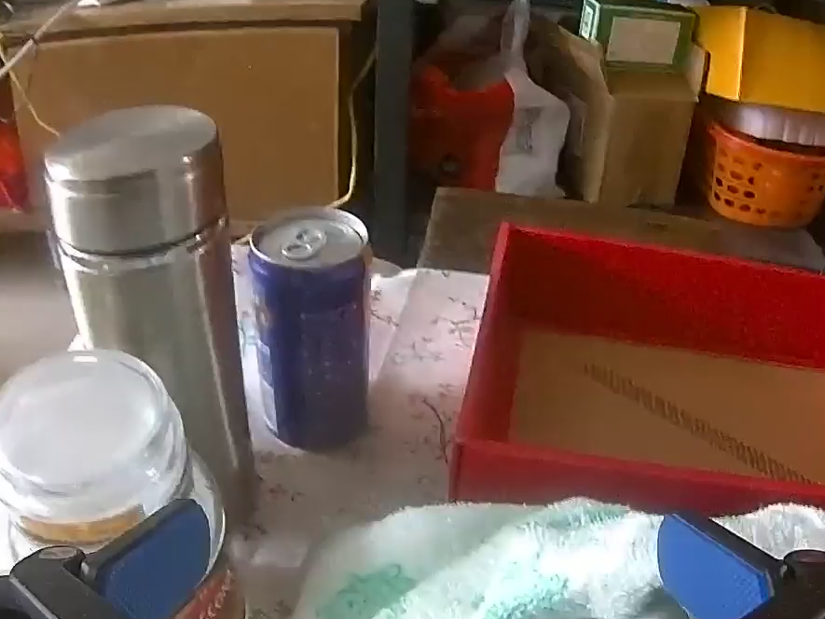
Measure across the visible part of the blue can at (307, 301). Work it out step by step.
Real size ~ 12.1 cm
Edges: (306, 451), (308, 208)
Size in pixels = sqrt((308 - 306)**2 + (451 - 208)**2) = 243 px
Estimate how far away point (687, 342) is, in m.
0.428
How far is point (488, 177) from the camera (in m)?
0.813
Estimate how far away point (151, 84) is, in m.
0.682
